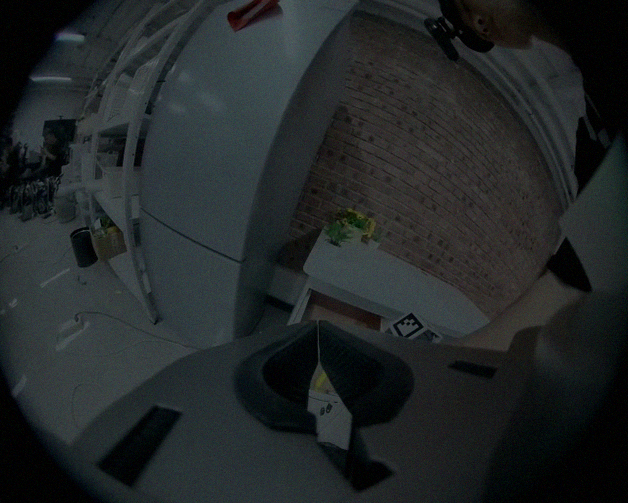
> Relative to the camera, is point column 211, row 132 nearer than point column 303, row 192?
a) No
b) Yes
b
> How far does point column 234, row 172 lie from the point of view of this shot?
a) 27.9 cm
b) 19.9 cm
a
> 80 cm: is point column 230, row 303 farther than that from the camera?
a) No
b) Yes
a
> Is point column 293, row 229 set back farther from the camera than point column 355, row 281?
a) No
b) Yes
b
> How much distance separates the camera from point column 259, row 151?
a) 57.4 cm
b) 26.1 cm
b
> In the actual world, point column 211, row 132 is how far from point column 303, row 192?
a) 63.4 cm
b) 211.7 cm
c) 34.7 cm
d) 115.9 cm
a
